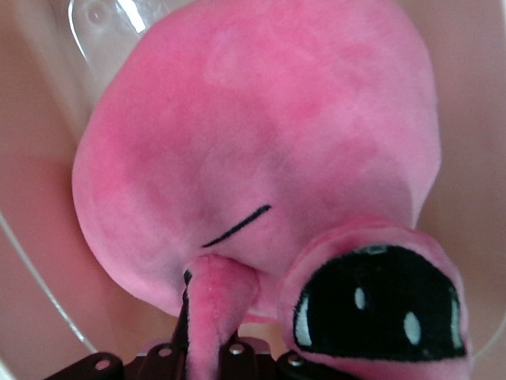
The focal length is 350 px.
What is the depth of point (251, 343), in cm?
12.6
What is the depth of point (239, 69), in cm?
12.8
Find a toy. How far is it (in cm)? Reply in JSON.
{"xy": [258, 155], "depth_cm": 13.0}
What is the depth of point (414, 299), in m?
0.103
